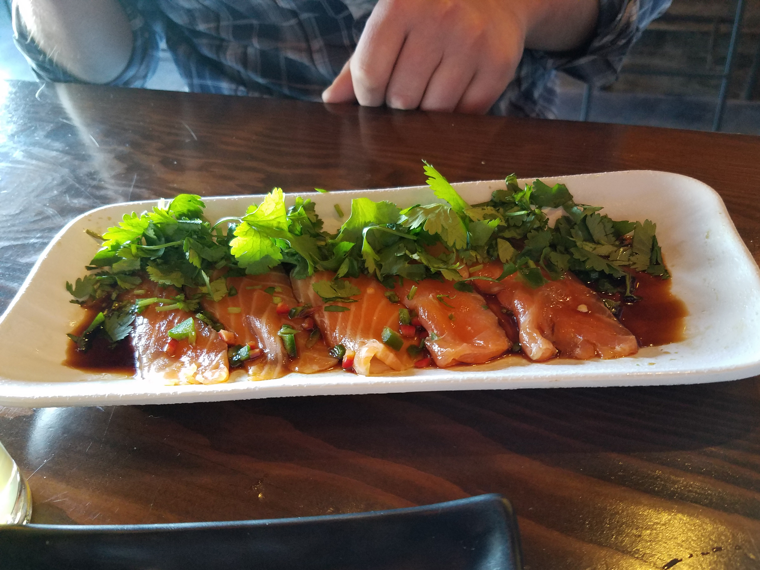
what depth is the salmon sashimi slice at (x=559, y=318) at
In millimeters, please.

About 231 millimeters.

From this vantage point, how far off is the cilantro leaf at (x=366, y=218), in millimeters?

About 233 millimeters.

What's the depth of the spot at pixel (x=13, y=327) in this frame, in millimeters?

About 216 millimeters.

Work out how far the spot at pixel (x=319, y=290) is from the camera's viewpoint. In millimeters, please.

About 231 millimeters.

